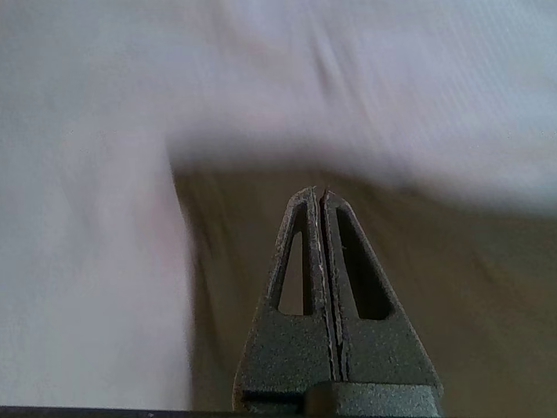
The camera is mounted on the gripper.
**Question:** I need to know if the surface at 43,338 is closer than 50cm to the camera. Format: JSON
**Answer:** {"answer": true}

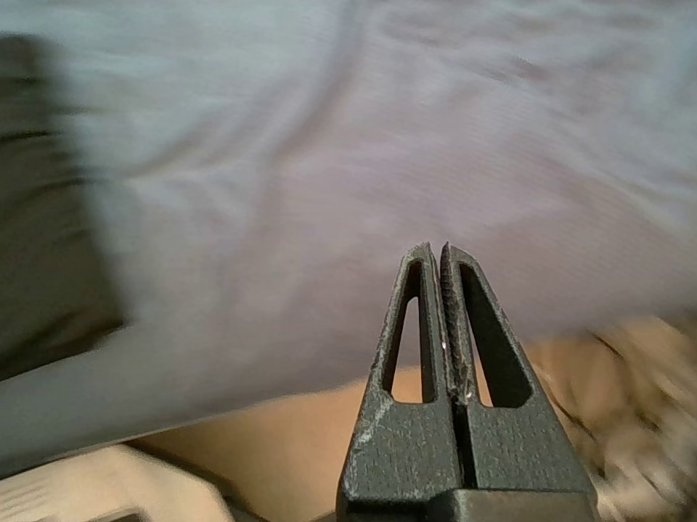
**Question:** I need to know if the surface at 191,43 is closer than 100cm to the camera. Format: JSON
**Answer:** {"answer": true}

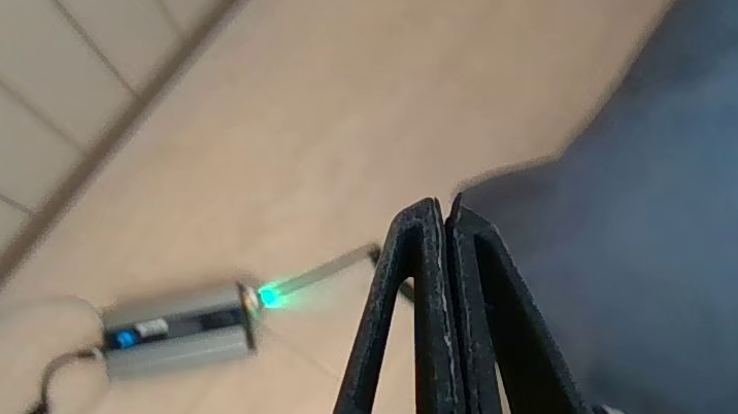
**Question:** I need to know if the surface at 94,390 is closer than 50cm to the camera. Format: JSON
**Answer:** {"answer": false}

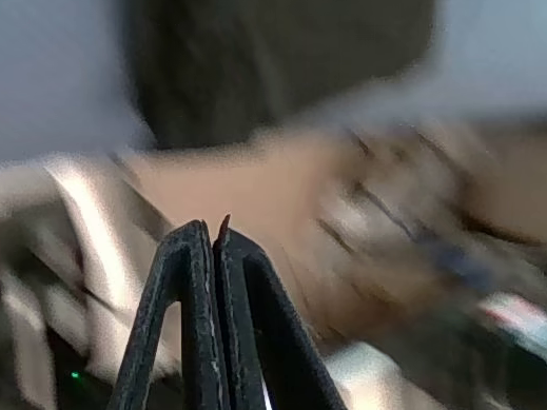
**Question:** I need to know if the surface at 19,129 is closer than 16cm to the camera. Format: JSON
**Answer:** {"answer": false}

